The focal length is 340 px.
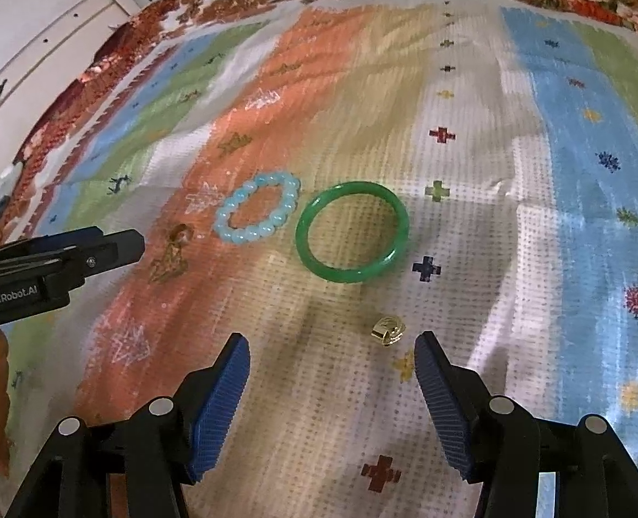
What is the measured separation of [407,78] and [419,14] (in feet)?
0.620

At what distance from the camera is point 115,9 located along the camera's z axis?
0.769m

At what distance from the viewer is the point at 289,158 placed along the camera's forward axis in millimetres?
268

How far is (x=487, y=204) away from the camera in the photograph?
0.194m

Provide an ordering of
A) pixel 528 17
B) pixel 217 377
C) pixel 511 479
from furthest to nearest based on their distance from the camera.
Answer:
pixel 528 17, pixel 217 377, pixel 511 479

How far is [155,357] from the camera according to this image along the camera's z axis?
0.680 ft

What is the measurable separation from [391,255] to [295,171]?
0.362ft

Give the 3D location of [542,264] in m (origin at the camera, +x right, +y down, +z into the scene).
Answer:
(0.130, 0.003, 0.166)

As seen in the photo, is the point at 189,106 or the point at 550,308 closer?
the point at 550,308

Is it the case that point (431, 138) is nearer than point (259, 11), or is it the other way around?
point (431, 138)

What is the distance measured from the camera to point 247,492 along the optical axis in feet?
0.485

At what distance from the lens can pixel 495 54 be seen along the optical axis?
277 mm

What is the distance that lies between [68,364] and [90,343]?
3.2 centimetres

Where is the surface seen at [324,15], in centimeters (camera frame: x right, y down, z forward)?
(0.3, -37.8, 42.6)

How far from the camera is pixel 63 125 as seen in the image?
0.546 metres

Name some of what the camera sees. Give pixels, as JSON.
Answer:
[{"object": "small gold ring", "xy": [388, 330]}]

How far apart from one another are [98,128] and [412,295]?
0.567 metres

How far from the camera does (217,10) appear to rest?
610 millimetres
